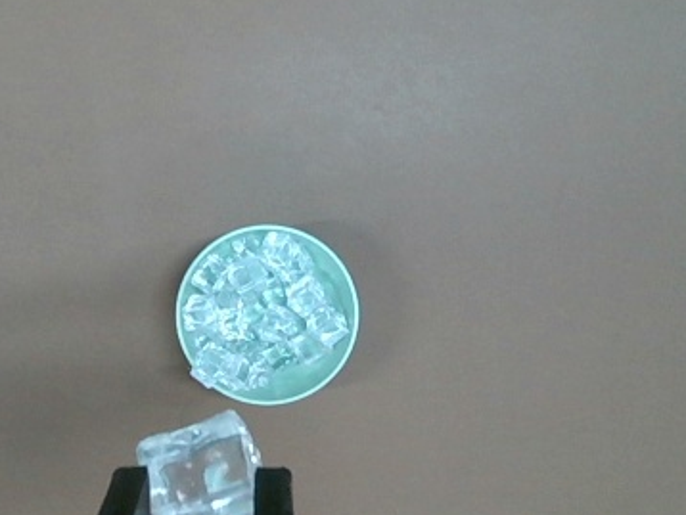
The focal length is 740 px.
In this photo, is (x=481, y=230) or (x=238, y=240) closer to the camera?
(x=238, y=240)

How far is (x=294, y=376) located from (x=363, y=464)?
0.110m

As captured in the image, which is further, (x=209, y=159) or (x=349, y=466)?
(x=349, y=466)

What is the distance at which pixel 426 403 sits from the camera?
61.8cm

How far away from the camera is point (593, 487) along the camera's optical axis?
0.640m

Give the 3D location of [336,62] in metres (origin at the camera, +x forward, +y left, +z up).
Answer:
(0.579, 0.006, 0.153)

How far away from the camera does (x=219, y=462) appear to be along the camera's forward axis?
0.551 feet

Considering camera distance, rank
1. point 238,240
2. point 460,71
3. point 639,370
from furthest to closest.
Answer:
point 639,370 → point 460,71 → point 238,240

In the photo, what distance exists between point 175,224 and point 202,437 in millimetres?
430

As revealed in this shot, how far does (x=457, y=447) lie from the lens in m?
0.625

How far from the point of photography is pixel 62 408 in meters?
0.589

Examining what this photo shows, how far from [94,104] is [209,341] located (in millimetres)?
208

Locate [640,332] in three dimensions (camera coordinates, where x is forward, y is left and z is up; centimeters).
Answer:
(62.8, -23.6, -5.9)

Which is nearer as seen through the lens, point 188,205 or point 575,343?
point 188,205

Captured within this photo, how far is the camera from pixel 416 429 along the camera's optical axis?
0.620 m

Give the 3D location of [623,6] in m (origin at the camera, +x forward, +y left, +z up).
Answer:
(0.596, -0.214, 0.194)

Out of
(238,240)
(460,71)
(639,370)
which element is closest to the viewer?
(238,240)

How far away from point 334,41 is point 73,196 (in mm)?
239

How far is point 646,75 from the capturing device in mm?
604

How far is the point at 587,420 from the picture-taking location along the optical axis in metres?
0.633

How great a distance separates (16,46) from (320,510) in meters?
0.449

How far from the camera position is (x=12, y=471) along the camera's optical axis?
0.591m

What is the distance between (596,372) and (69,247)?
43.7cm
